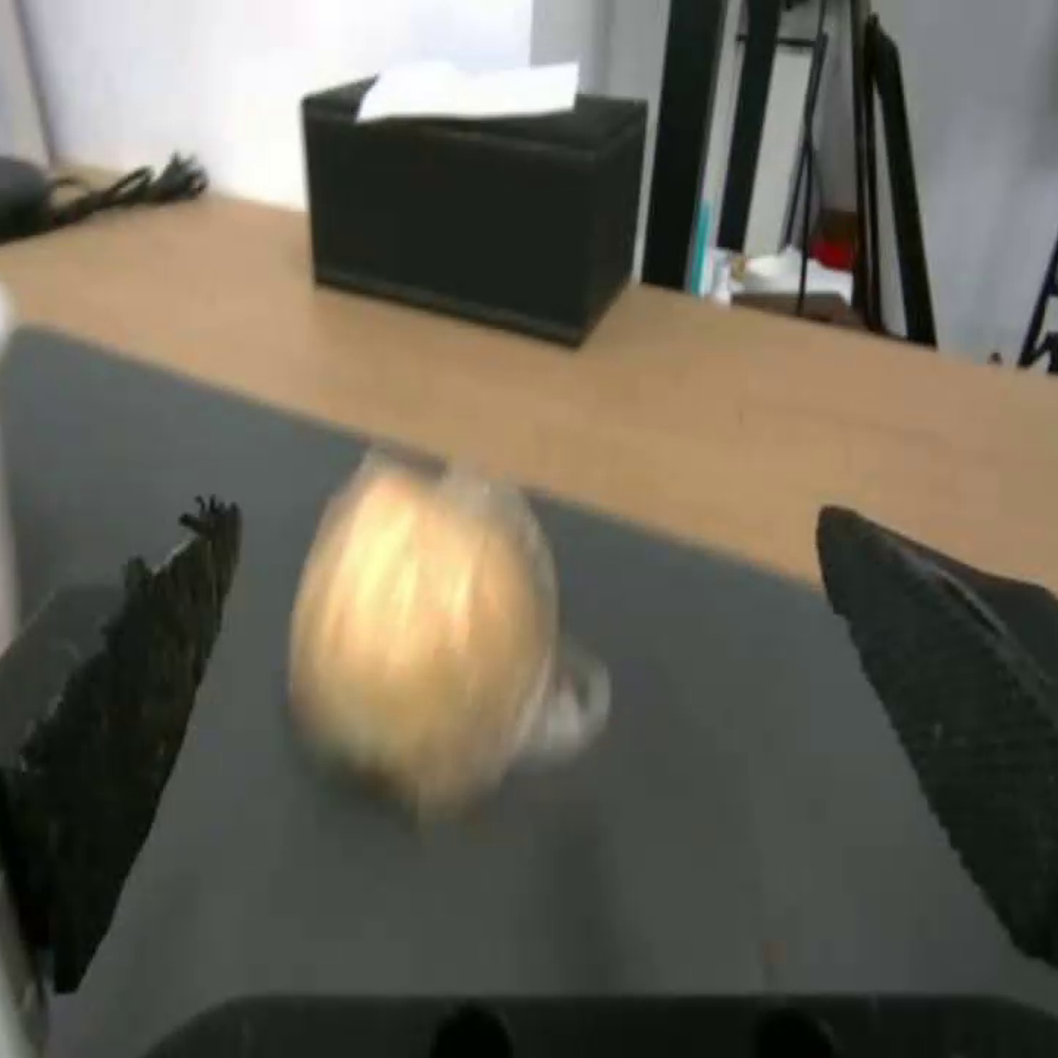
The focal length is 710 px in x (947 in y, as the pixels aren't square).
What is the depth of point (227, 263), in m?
0.513
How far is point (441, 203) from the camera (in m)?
0.424
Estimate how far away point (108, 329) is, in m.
0.426
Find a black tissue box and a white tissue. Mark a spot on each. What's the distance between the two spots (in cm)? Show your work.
Black tissue box: pixel (497, 222), depth ≈ 41.4 cm
White tissue: pixel (419, 90), depth ≈ 41.5 cm
Offset in the image plane ≈ 7.5 cm
Depth offset = 41.5 - 41.4 = 0.1 cm
Distance = sqrt(offset in the image plane^2 + depth offset^2) = sqrt(7.5^2 + 0.1^2) = 7.5 cm
